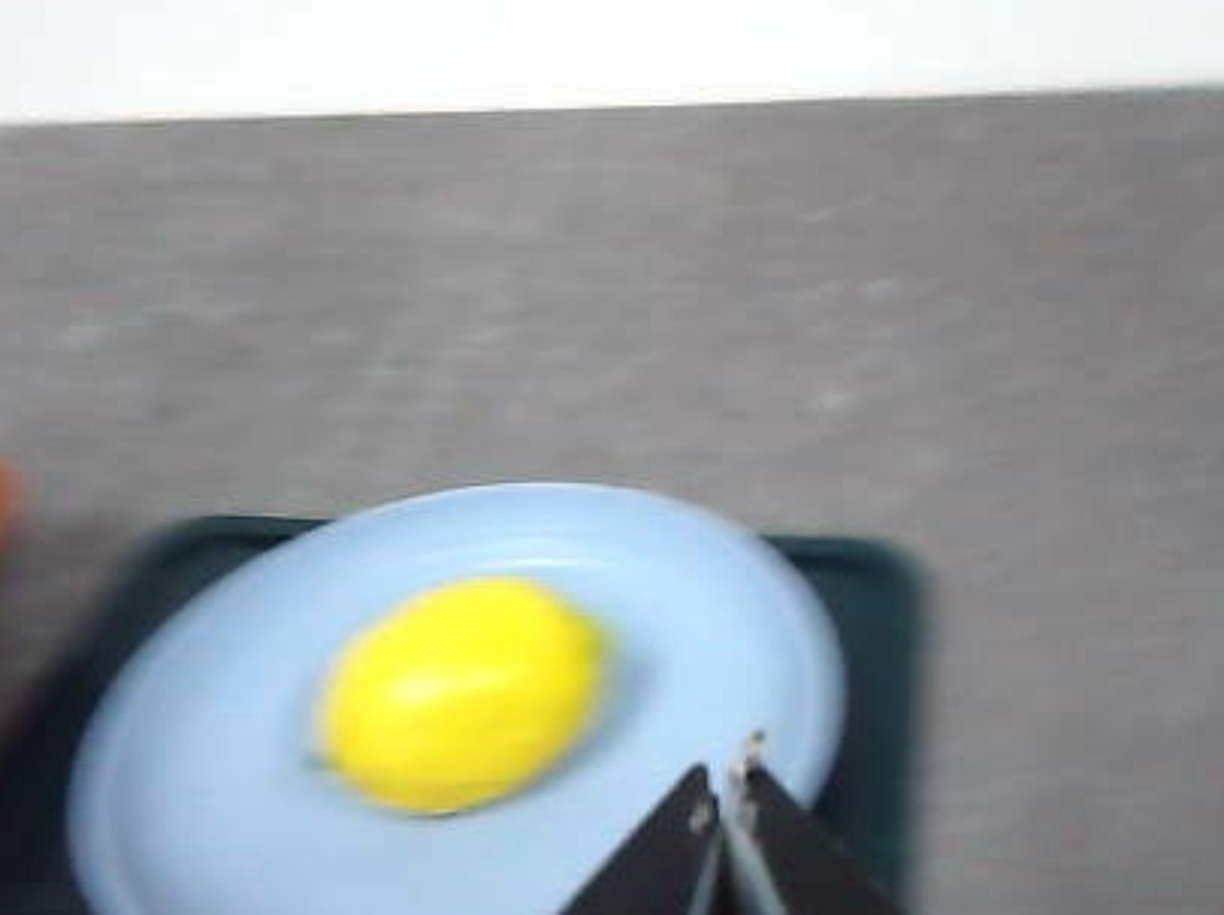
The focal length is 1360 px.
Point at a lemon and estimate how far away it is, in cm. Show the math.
Pixel: (460, 690)
Edge pixels: (357, 790), (564, 600)
Apparent size = √((564 - 357)² + (790 - 600)²) = 281 px
Actual size ≈ 7.2 cm
Distance from the camera = focal length · actual size / apparent size = 1360 · 7.2 / 281 = 34.8 cm
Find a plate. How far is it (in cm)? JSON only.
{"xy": [219, 850], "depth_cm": 36.2}
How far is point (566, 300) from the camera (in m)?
0.597
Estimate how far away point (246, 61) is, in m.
0.751
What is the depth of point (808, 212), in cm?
64.2
